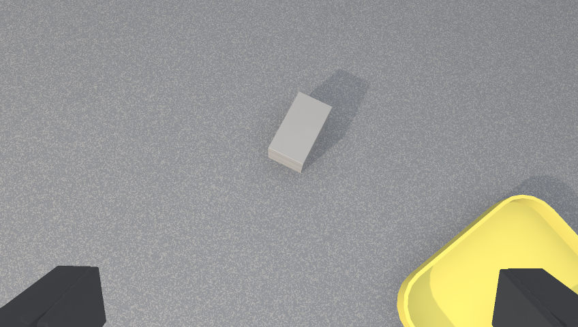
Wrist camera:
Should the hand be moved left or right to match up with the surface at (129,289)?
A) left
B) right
A
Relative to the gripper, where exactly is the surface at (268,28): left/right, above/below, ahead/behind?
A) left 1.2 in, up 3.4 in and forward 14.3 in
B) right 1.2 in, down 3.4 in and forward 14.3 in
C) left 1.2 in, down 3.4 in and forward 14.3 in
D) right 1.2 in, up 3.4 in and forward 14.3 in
A
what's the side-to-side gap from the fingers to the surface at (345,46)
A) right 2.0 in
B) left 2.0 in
A
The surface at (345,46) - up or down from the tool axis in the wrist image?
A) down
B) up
B
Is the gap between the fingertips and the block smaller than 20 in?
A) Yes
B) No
A
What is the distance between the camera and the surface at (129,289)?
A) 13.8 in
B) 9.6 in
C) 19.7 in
A
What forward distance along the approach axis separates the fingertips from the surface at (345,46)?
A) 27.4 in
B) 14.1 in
B
